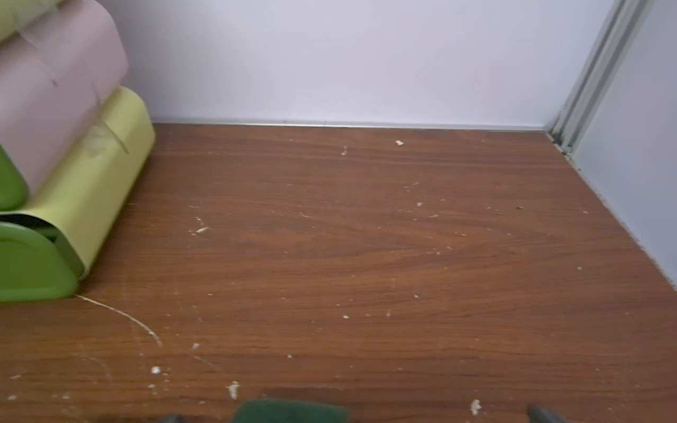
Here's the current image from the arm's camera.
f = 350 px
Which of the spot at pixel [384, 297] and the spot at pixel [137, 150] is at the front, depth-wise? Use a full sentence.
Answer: In the comparison between the spot at pixel [384, 297] and the spot at pixel [137, 150], the closer to the camera is the spot at pixel [384, 297].
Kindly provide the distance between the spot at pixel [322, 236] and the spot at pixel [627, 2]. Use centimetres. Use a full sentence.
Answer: The Euclidean distance from the spot at pixel [322, 236] to the spot at pixel [627, 2] measures 45.3 cm.
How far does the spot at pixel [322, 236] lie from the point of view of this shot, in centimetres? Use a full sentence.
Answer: In camera coordinates, the spot at pixel [322, 236] has a depth of 38.2 cm.
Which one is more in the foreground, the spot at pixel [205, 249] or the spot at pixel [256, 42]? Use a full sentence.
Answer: The nearer to the camera, of the spot at pixel [205, 249] and the spot at pixel [256, 42], is the spot at pixel [205, 249].
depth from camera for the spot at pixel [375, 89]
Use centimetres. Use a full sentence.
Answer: From where the picture was taken, the spot at pixel [375, 89] is about 51.1 cm away.
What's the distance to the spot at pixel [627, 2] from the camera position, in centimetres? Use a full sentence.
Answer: Measured from the camera, the spot at pixel [627, 2] is 43.5 cm away.
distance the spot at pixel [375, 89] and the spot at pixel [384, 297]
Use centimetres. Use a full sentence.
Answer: The direct distance between the spot at pixel [375, 89] and the spot at pixel [384, 297] works out to 29.8 cm.
